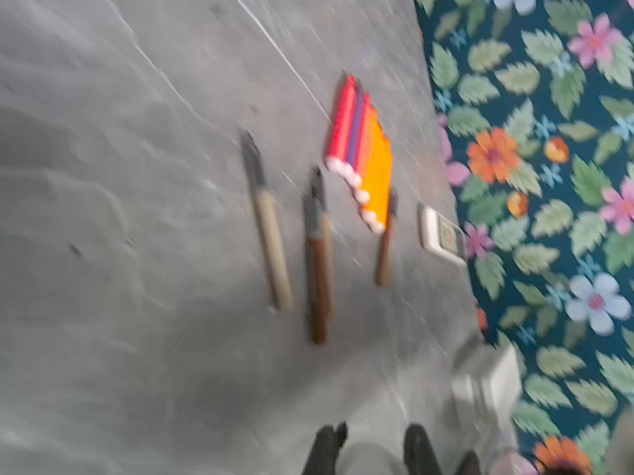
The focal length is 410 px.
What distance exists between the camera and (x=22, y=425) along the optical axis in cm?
18.9

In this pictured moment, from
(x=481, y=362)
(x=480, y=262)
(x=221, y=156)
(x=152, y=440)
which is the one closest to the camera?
(x=152, y=440)

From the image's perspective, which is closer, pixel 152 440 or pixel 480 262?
pixel 152 440

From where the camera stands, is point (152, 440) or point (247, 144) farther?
point (247, 144)

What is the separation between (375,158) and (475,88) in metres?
0.368

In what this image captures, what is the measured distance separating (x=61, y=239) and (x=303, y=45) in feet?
0.888

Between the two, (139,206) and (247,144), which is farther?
(247,144)

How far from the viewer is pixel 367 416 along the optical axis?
37.2cm

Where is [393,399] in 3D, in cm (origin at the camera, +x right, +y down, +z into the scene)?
(7.9, 15.2, 41.1)

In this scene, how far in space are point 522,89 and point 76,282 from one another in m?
0.671

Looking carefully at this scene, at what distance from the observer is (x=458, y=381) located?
20.77 inches

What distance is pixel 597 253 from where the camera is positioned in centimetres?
59.5

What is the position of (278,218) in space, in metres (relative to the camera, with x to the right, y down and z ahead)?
(-0.028, -0.015, 0.326)

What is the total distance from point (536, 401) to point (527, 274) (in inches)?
8.32

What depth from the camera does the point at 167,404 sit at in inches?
9.29

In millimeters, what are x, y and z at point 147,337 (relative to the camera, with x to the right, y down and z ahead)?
(-86, 48, 233)

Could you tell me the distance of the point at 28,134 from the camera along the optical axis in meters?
0.208

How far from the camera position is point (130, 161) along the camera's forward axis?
0.793ft

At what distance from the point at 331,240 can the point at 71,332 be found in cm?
20.4

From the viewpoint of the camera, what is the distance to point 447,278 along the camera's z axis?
1.910 feet

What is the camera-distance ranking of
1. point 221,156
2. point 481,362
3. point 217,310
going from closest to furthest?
point 217,310 < point 221,156 < point 481,362

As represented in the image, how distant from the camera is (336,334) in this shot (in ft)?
1.178

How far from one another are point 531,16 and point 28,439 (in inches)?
29.75
